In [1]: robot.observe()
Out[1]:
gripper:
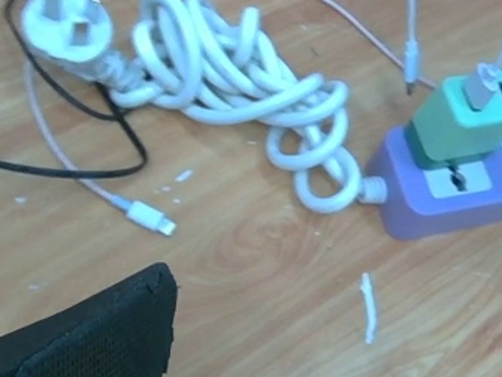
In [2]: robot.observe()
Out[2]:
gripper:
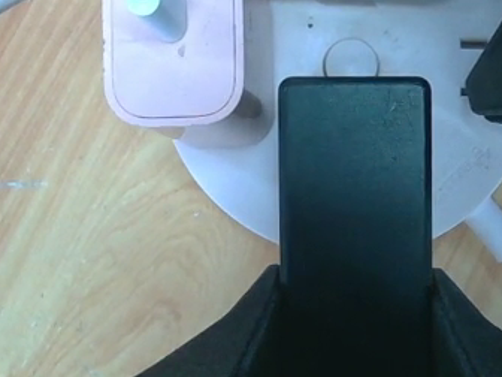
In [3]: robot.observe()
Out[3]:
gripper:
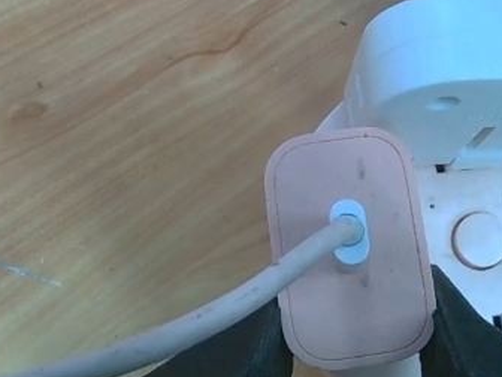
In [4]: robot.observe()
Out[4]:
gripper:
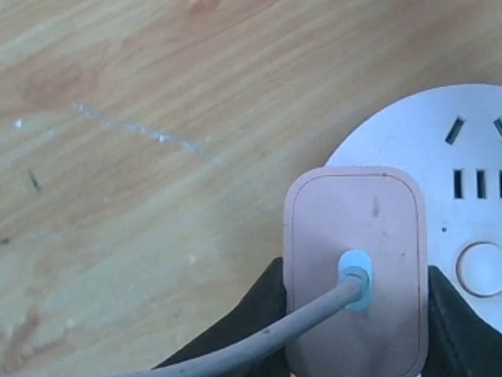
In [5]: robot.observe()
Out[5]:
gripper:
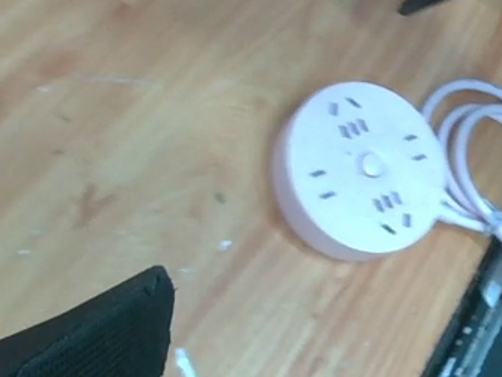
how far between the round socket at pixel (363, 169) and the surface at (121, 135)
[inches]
5.1
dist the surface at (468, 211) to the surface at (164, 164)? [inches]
7.4
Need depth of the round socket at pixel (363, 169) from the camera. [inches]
14.0
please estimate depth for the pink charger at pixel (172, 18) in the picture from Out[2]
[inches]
4.9
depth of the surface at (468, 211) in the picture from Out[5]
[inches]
15.5
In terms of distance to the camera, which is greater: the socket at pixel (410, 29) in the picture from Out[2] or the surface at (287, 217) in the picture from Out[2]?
socket at pixel (410, 29) in the picture from Out[2]
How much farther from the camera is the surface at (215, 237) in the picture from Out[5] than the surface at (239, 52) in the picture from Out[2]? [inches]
8.9
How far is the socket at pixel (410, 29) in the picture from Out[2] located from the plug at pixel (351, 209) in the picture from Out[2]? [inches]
2.7
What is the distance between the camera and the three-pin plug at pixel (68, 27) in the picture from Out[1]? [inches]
11.2
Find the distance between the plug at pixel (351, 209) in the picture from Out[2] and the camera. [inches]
4.8
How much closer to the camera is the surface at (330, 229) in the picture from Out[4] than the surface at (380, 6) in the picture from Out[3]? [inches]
4.1
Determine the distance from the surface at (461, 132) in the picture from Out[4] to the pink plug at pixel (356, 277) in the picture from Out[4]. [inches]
2.8
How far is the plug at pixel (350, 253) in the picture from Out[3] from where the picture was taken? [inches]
4.4
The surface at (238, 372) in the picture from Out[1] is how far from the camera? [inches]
11.0
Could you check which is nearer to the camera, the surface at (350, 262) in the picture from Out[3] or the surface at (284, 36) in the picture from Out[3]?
surface at (350, 262) in the picture from Out[3]
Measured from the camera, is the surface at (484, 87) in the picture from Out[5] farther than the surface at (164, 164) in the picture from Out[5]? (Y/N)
Y.
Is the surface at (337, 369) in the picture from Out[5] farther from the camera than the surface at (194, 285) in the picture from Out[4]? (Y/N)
Y.
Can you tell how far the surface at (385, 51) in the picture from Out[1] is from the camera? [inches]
14.4
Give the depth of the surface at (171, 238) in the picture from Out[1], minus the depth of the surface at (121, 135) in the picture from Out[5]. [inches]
-2.1
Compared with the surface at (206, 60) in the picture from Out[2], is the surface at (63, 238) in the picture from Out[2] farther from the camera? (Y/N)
Y.
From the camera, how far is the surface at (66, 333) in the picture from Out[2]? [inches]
8.3
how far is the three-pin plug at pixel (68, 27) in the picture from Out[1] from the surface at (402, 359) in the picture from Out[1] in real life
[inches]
8.1
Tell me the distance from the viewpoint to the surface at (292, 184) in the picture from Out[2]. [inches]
4.9
